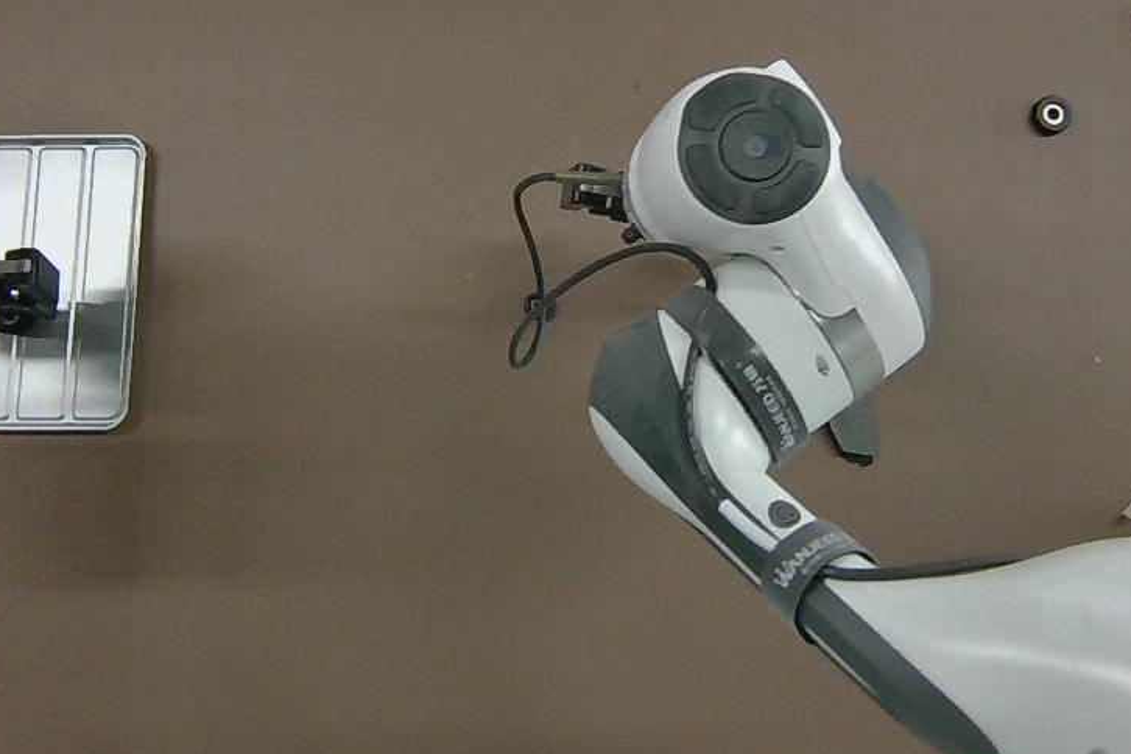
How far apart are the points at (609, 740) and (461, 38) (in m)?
0.583
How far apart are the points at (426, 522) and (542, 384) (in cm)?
14.4
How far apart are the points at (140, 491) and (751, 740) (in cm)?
52.0
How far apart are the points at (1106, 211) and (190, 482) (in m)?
0.782
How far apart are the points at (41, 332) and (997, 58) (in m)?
0.823
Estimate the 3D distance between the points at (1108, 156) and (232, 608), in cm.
80.5
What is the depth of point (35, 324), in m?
0.853
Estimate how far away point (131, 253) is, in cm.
87.1
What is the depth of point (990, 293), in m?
0.885
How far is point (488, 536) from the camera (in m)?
0.852
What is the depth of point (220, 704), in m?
0.827
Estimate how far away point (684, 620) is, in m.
0.848
